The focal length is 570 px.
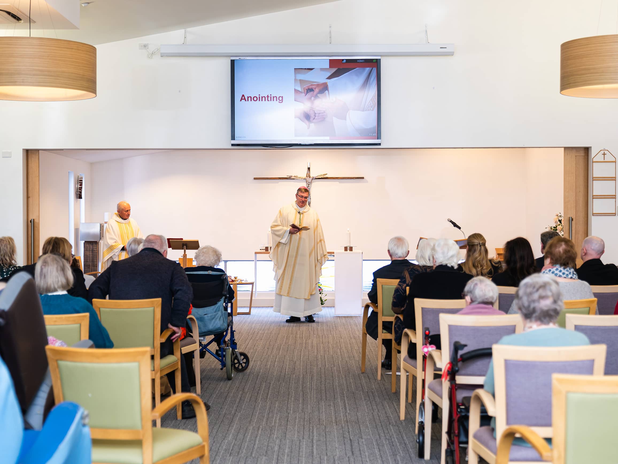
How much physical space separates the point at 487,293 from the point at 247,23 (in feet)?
16.6

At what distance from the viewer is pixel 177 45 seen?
658 cm

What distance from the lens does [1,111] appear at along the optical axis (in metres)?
6.63

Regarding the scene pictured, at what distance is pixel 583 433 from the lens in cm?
163

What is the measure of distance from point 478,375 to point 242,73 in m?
4.91

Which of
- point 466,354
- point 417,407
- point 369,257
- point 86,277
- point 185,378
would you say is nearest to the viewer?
point 466,354

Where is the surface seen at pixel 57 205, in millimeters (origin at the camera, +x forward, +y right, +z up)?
(10031, -4448, 462)

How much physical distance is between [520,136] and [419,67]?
143 centimetres

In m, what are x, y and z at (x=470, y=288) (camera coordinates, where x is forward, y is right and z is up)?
(2.87, 0.82, -0.29)

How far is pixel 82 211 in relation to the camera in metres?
11.2

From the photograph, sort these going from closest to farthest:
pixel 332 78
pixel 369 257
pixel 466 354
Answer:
pixel 466 354
pixel 332 78
pixel 369 257

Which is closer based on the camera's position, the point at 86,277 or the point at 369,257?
the point at 86,277

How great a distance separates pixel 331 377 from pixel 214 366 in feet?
3.77

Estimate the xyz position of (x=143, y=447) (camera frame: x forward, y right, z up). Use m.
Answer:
(2.09, -0.61, -0.79)

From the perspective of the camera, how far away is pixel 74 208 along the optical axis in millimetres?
10805

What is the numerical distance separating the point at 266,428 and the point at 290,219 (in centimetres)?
447

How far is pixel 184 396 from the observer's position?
2240mm

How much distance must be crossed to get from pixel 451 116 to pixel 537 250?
4.61m

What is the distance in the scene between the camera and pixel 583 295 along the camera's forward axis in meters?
3.41

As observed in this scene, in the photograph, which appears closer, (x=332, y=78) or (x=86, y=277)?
(x=86, y=277)

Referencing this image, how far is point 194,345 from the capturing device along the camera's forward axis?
414 cm

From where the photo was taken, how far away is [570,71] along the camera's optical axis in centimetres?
413
